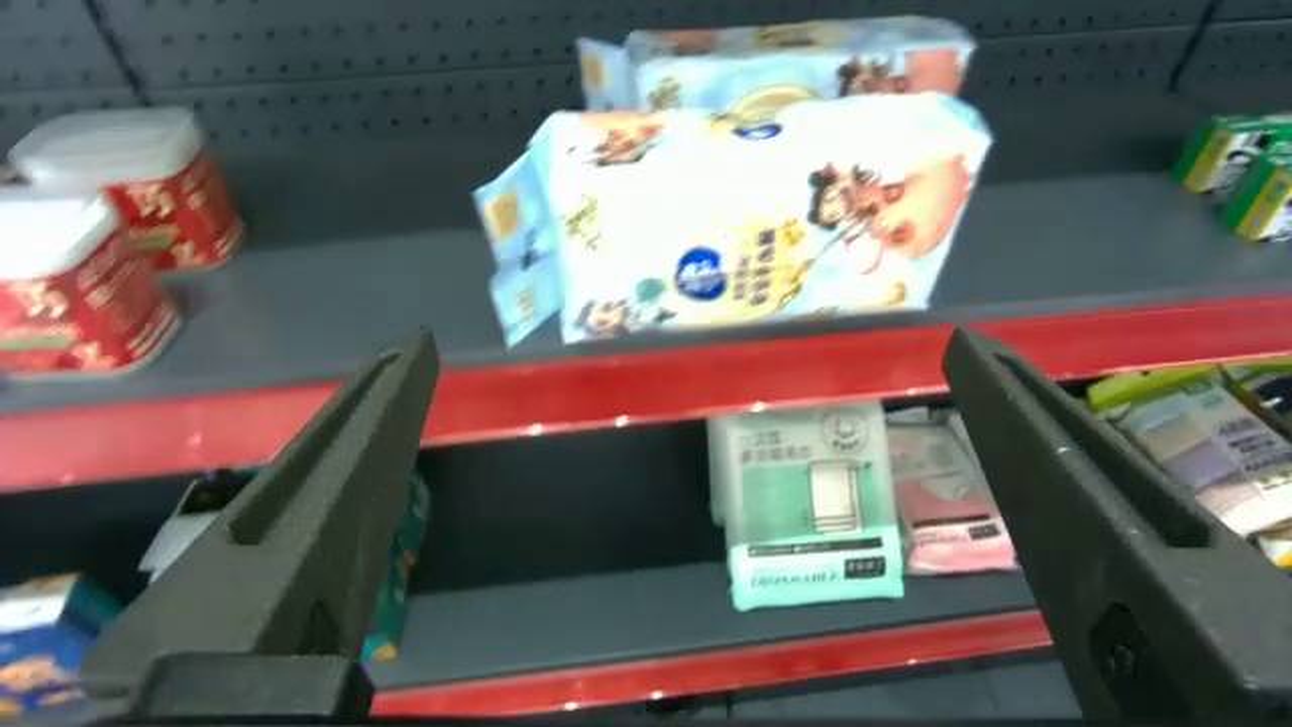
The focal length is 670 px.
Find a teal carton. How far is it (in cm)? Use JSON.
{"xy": [804, 511], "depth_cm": 65.3}
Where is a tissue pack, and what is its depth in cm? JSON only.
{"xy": [675, 219], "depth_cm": 30.6}
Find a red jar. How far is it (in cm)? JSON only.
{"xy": [128, 152], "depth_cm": 35.8}
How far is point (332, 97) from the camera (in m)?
0.508
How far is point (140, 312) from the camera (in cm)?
34.0
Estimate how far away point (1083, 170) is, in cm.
45.5
